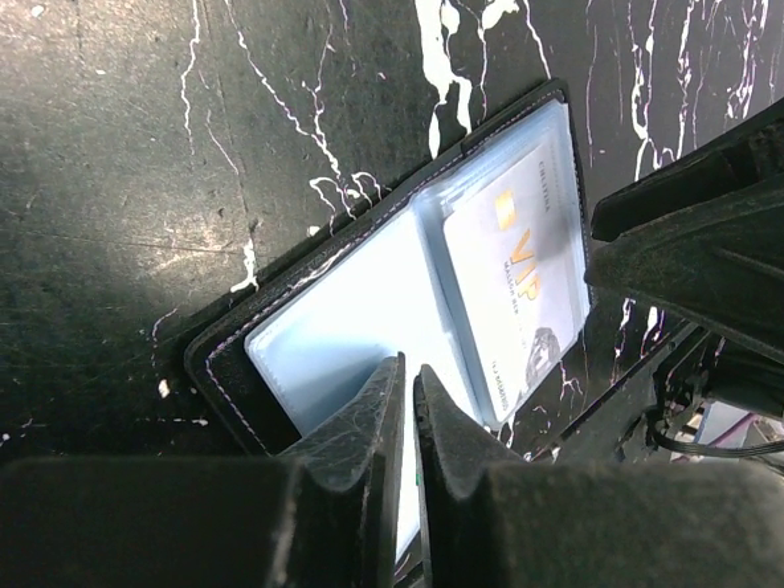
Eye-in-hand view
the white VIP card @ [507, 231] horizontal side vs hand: right
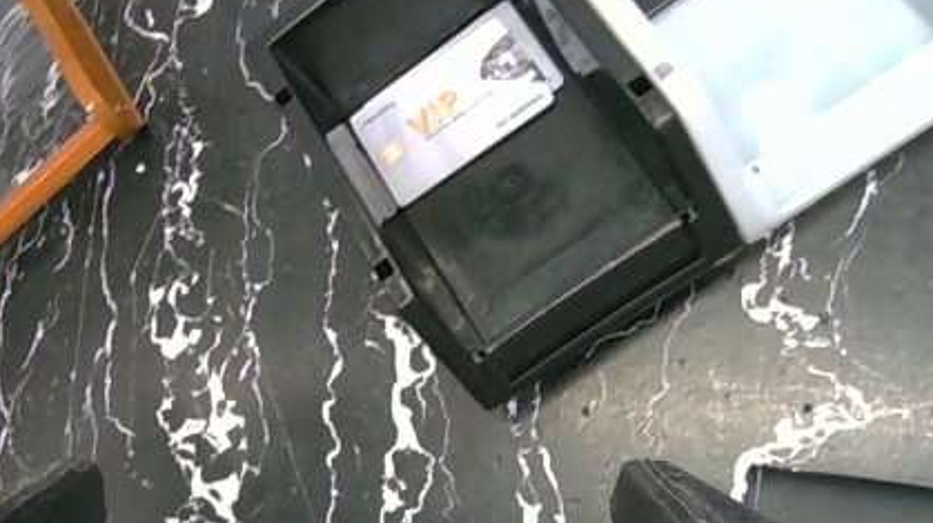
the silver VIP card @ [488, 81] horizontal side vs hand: right
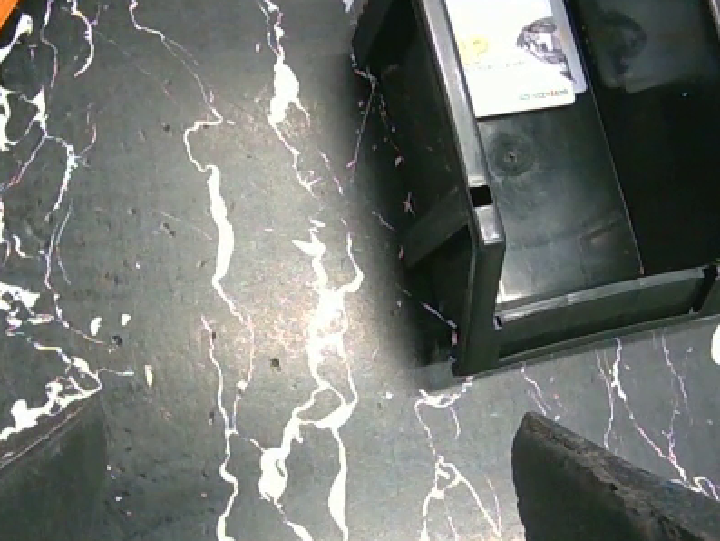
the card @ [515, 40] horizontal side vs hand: right
